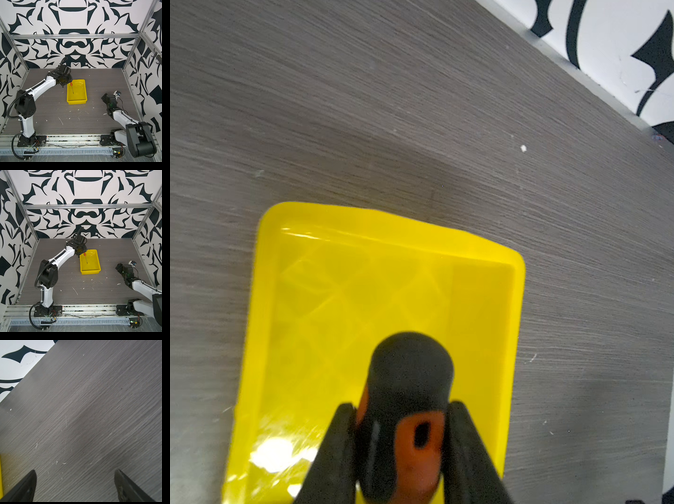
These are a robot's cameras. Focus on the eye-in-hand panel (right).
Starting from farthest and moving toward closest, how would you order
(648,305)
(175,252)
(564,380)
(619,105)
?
1. (648,305)
2. (619,105)
3. (564,380)
4. (175,252)

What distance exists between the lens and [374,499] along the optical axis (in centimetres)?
6.3

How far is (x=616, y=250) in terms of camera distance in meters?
0.48

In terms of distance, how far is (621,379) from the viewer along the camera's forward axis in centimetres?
48.6

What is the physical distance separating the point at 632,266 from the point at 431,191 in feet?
1.25

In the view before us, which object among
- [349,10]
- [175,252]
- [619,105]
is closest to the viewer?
[175,252]

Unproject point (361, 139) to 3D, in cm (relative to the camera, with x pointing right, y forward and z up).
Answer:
(-5.0, 25.3, 8.5)

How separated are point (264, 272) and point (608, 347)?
0.47 m

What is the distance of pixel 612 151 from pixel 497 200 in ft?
0.82

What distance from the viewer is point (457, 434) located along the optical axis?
7.3cm

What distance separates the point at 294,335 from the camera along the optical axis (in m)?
0.22

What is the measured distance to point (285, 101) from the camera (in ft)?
0.72

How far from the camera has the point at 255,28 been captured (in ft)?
0.68

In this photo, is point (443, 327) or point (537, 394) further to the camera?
point (537, 394)

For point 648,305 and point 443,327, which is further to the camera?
point 648,305

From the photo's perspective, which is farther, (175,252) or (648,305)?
(648,305)

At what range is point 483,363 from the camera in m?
0.24

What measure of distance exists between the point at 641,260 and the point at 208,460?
0.59 meters

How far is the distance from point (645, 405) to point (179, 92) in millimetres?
678

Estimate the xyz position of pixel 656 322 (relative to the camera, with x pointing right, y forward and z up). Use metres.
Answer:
(0.368, 0.550, -0.105)

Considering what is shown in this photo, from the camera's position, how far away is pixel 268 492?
20.9cm

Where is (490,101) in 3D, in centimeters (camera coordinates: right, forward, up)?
(7.1, 34.2, 14.8)

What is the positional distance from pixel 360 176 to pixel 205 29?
0.14m
